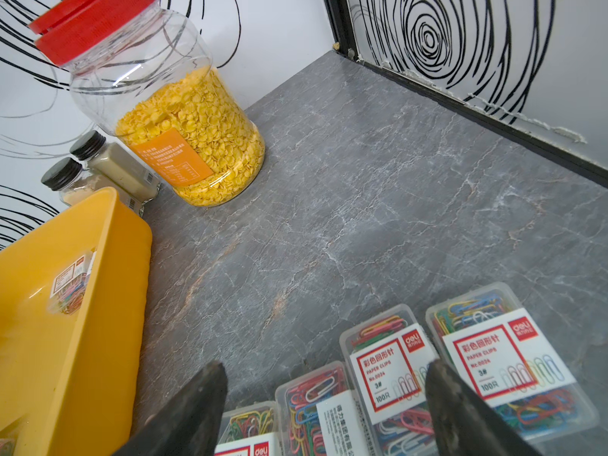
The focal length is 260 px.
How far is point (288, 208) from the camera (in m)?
0.289
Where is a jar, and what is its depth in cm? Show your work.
Position in the image: (147, 86)
Opposite edges: (103, 129), (210, 56)
Apparent size = √((210 - 103)² + (129 - 56)²) = 130 px
Real size ≈ 12.7 cm
Depth = focal length × real size / apparent size = 260 × 12.7 / 130 = 25.4 cm
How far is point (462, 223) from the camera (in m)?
0.208
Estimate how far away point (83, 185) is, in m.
0.328
